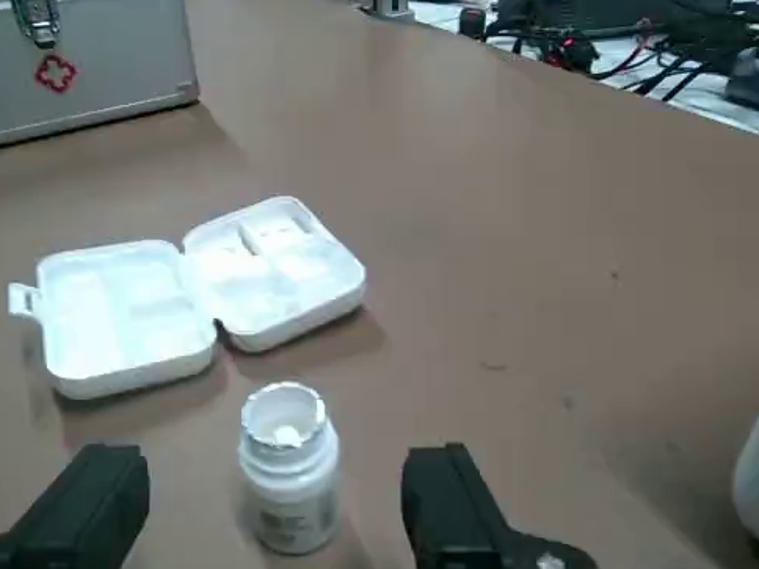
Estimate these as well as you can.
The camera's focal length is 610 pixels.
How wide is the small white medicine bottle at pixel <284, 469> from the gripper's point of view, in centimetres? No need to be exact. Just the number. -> 3
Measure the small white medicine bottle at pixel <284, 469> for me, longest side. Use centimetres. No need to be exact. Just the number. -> 6
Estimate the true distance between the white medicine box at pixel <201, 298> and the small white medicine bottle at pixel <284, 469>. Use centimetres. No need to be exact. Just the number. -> 14
